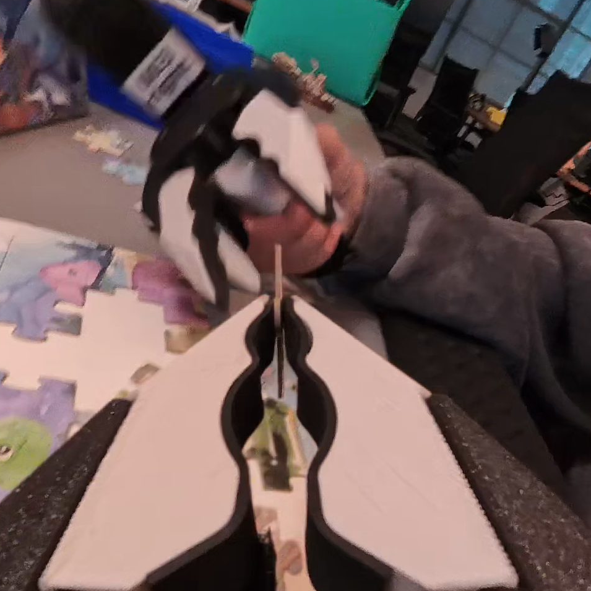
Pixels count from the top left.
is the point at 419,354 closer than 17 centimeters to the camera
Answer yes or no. No
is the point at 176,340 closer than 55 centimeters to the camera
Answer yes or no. Yes
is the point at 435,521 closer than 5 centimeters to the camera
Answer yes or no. No
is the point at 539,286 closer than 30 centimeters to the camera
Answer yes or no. No
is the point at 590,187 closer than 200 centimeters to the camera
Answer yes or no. No
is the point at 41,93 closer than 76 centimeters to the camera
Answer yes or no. Yes
